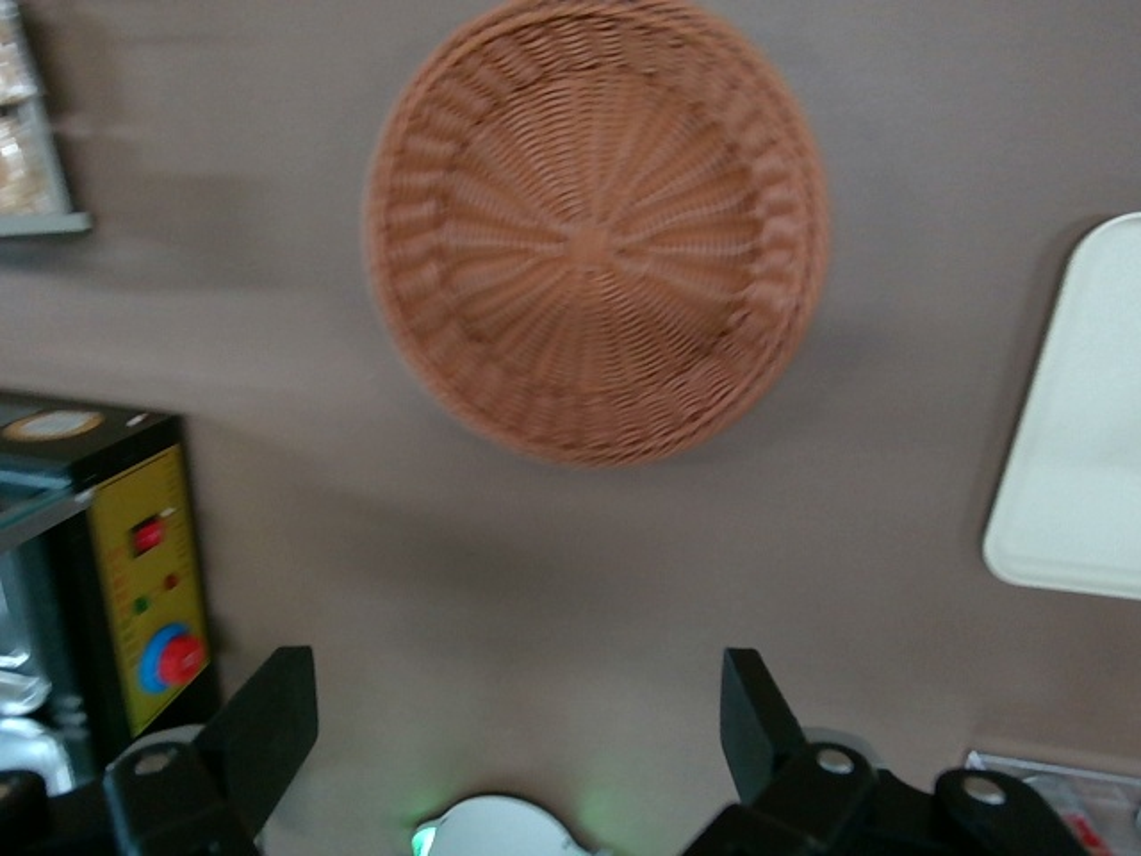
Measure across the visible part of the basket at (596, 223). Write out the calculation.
Real span ≈ 29.1 cm
Opposite edges: (366, 232), (828, 232)
Span in the image = 828 - 366 = 462 px
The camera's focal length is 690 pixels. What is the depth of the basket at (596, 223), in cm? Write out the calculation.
Depth = focal length × real span / span in the image = 690 × 29.1 / 462 = 43.5 cm
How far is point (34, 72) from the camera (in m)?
0.489
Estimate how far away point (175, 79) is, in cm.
49.3
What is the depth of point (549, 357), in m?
0.513
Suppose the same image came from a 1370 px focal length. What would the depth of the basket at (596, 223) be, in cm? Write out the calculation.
Depth = focal length × real span / span in the image = 1370 × 29.1 / 462 = 86.3 cm
